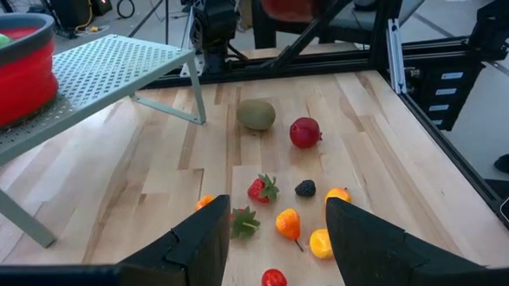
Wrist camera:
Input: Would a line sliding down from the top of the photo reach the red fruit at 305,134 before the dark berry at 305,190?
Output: yes
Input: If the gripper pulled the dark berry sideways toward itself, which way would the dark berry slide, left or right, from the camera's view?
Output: left
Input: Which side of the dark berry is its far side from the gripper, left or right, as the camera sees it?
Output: right
